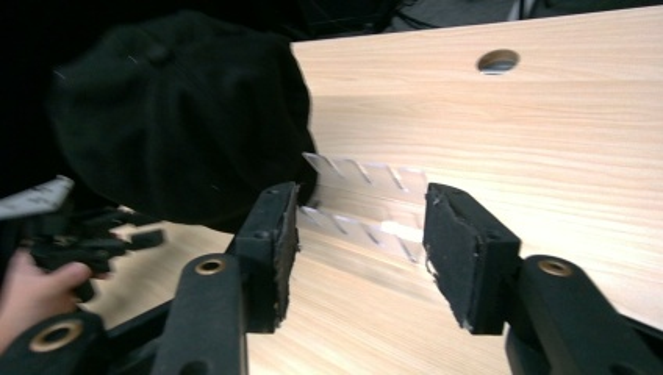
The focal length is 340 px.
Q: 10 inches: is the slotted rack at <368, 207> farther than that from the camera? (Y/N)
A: Y
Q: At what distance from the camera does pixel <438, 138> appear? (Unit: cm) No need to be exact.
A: 41 centimetres
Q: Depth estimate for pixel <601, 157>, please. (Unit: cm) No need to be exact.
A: 32 centimetres
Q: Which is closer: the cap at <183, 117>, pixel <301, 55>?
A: The cap at <183, 117>
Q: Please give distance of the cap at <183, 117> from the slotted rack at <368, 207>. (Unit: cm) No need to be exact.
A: 22 centimetres
